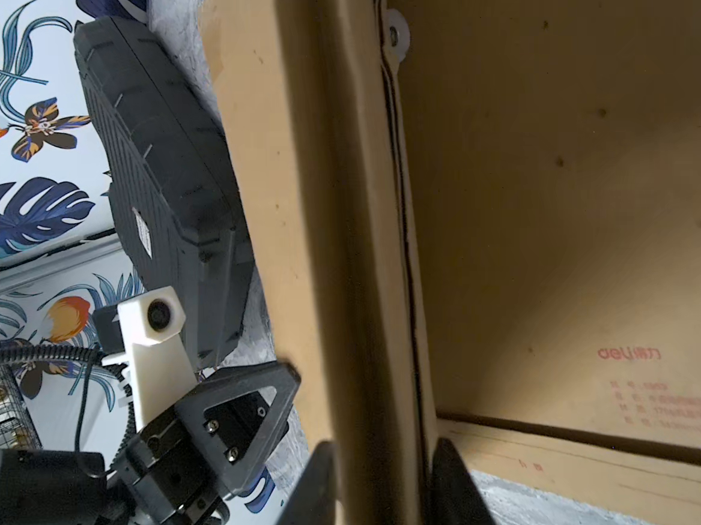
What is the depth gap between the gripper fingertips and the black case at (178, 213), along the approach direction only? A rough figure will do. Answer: About 26 cm.
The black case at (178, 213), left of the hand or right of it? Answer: Left.
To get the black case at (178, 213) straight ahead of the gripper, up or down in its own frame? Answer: Down.
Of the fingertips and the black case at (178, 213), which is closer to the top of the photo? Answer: The black case at (178, 213).
